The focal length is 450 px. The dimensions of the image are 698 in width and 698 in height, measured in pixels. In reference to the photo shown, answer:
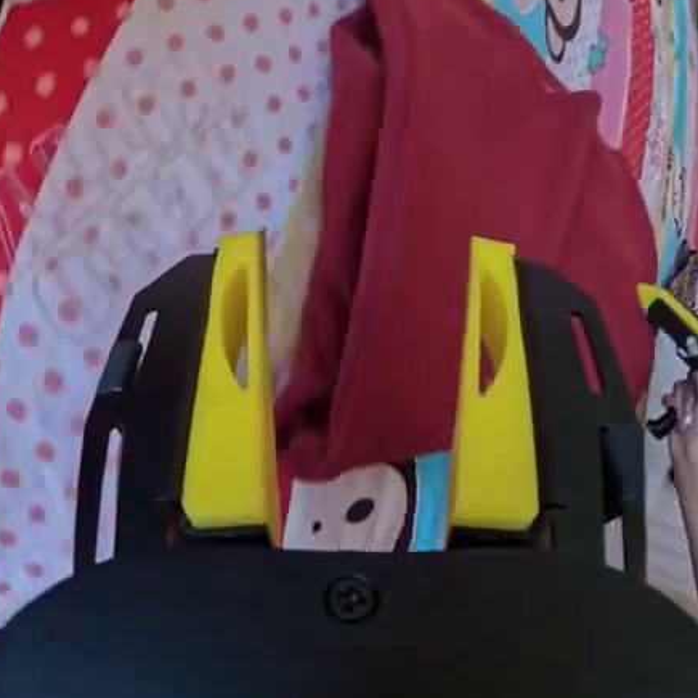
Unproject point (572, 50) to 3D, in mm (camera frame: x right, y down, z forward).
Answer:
(285, -365, 439)

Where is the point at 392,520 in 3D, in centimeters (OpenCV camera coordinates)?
(3.7, 15.4, 39.3)

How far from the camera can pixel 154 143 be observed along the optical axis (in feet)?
0.642

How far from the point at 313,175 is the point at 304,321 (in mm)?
90

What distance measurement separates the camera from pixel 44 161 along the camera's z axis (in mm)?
166

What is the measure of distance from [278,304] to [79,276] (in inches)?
4.52

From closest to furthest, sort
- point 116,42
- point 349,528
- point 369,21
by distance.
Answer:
point 116,42, point 369,21, point 349,528

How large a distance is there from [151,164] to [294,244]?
0.097 m

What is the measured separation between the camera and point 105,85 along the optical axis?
0.171m

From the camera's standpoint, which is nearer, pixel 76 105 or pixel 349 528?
pixel 76 105

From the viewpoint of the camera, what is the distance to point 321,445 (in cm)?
29.3

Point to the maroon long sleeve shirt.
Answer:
[462,133]

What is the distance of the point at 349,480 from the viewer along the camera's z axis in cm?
34.8

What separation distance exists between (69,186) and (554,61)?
51.7cm

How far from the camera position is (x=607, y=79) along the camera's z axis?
0.511m

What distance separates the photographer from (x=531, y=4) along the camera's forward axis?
0.367 m

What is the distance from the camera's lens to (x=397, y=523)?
1.310ft

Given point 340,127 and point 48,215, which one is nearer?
point 48,215
